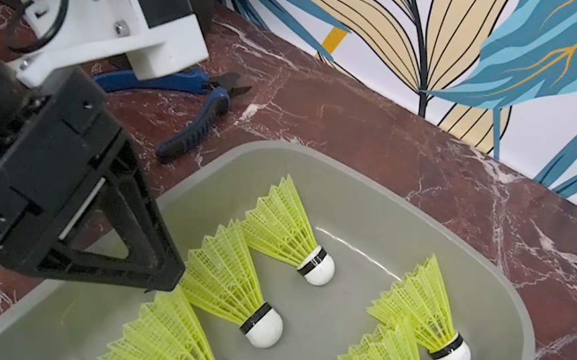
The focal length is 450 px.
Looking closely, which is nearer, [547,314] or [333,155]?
[547,314]

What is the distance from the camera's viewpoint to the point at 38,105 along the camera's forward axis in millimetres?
177

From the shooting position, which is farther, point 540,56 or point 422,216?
point 540,56

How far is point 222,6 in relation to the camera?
654 millimetres

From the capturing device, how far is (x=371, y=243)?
379 millimetres

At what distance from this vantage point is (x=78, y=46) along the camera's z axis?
0.201 m

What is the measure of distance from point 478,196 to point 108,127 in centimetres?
41.3

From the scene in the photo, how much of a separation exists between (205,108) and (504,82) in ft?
1.164

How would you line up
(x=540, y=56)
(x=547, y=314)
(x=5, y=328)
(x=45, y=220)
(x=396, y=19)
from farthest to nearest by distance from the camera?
(x=396, y=19) → (x=540, y=56) → (x=547, y=314) → (x=5, y=328) → (x=45, y=220)

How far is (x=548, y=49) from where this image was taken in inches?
19.90

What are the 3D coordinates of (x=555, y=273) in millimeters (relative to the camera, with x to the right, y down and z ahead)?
(271, 89, 428)

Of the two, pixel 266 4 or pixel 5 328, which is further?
pixel 266 4

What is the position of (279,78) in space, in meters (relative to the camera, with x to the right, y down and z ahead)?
(-0.008, -0.109, 0.563)

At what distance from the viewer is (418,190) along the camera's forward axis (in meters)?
0.474

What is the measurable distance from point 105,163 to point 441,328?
0.246 metres

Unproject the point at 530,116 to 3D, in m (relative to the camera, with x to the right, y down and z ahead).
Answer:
(0.298, -0.071, 0.542)

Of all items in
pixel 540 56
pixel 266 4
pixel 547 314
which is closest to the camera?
pixel 547 314

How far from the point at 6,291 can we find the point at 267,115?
0.289m

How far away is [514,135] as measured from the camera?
561 mm

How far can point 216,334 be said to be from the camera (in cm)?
31.0

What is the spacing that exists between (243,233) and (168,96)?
213 millimetres

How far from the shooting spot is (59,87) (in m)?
0.175

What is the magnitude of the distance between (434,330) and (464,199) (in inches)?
8.04
